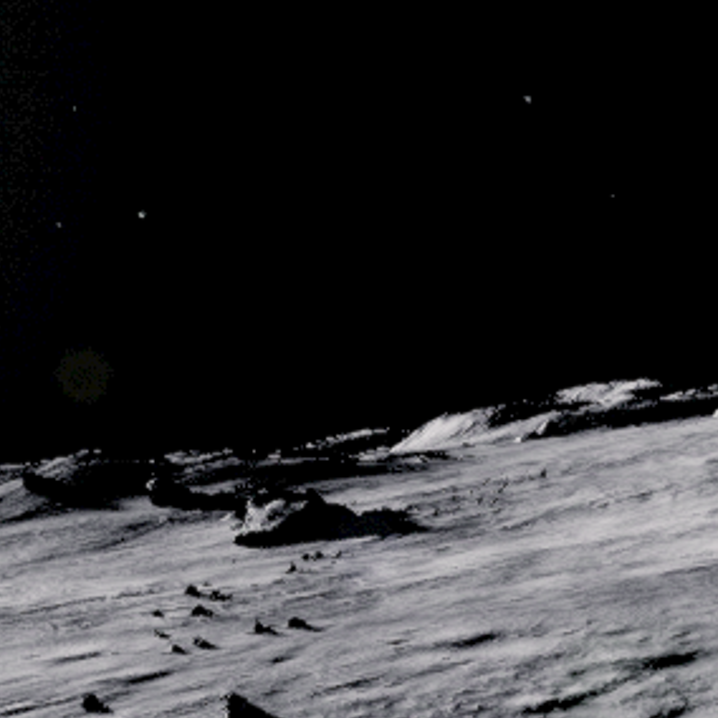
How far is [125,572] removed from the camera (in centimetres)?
3191

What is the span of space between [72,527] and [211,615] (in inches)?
1888

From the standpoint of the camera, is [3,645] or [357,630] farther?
[3,645]

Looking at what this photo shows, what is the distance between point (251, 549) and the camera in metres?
35.7

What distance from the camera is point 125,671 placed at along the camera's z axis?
1364 centimetres

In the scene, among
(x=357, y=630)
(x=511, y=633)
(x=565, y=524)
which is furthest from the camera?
(x=565, y=524)

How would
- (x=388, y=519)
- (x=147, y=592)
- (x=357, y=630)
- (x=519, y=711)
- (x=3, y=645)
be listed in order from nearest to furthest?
1. (x=519, y=711)
2. (x=357, y=630)
3. (x=3, y=645)
4. (x=147, y=592)
5. (x=388, y=519)

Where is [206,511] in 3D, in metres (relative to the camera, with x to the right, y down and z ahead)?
(-12.04, 12.19, 61.11)

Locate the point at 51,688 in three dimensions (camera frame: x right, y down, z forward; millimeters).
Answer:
(-5318, 5784, 12818)

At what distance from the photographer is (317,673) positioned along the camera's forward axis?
12262 millimetres

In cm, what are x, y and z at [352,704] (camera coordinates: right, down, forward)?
(-11, 466, 1053)

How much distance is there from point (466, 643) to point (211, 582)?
44.2 ft

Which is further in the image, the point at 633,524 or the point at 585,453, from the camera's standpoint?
the point at 585,453

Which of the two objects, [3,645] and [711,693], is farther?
[3,645]

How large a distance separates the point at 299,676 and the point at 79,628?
8979 millimetres

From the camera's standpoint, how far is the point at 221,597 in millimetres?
20619

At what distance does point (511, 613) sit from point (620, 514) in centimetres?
1538

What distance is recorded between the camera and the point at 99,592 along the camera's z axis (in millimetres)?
25439

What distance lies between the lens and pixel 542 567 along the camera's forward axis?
19928 millimetres

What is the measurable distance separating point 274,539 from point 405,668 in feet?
86.2

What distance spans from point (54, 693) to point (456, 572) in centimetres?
1128

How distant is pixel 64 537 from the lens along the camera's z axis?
5587 centimetres

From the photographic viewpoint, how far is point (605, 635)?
42.4 ft
